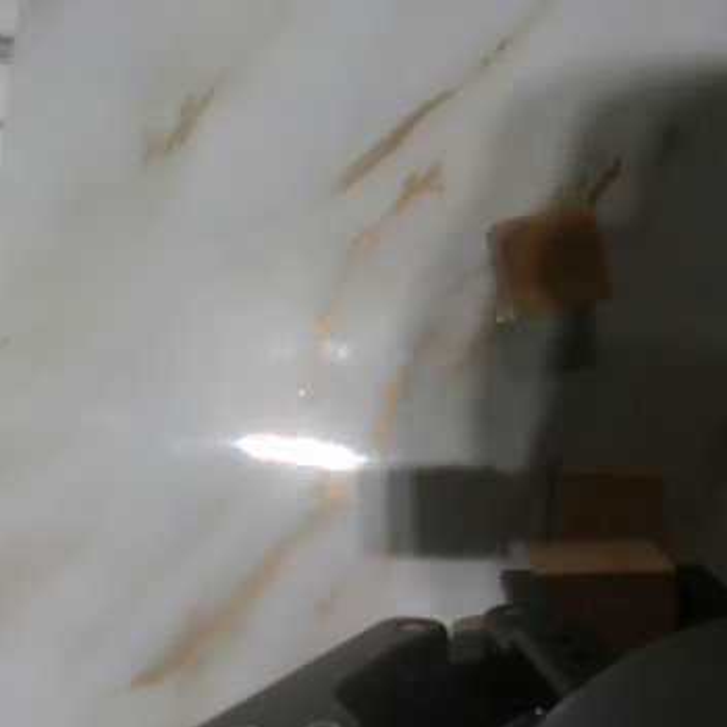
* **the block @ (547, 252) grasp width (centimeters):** 3
